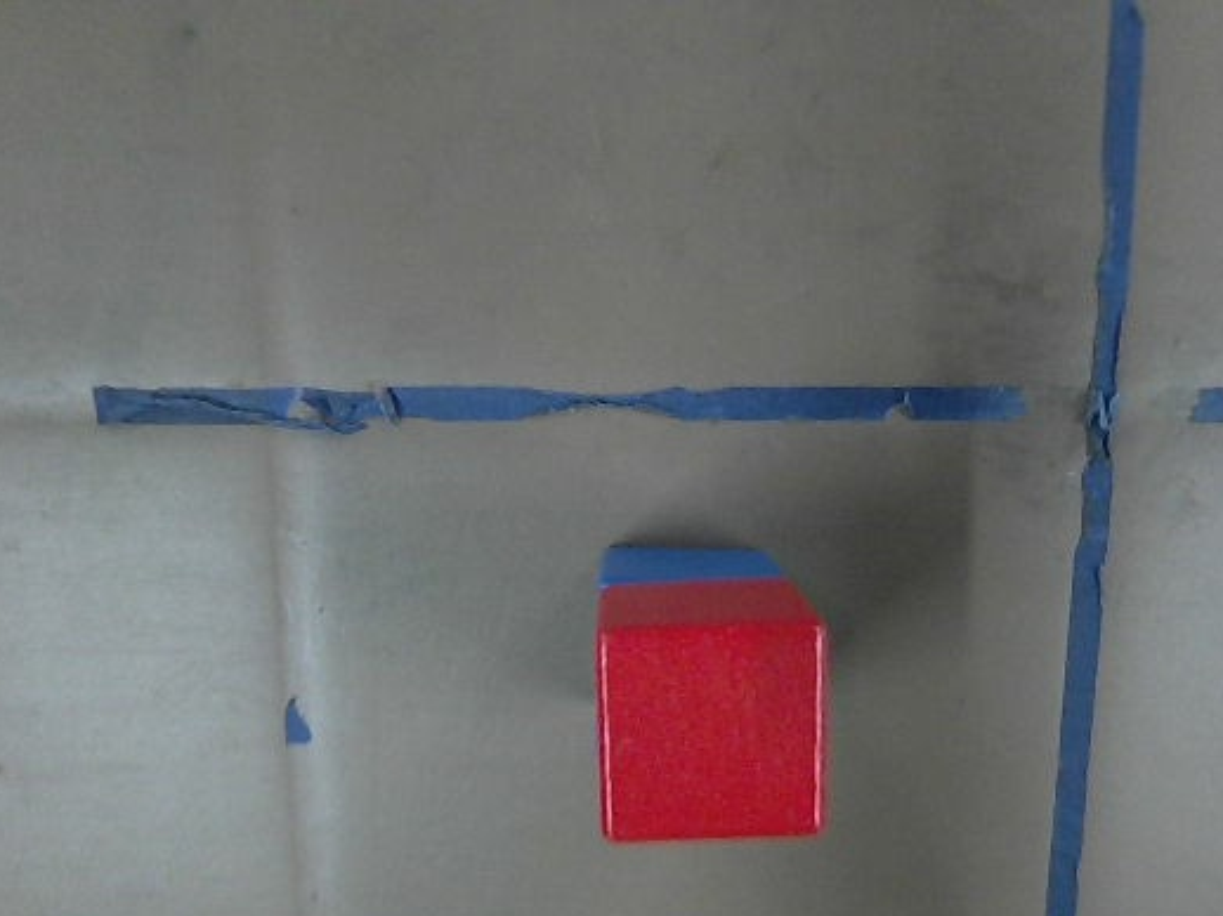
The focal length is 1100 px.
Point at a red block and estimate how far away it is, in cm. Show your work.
Location: (709, 666)
Endpoints: (601, 713), (825, 706)
Size in pixels = √((825 - 601)² + (713 - 706)²) = 224 px
Actual size ≈ 4.8 cm
Depth = focal length · actual size / size in pixels = 1100 · 4.8 / 224 = 23.6 cm
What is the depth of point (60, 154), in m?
0.297
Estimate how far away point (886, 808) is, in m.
0.343
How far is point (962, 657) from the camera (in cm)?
33.4
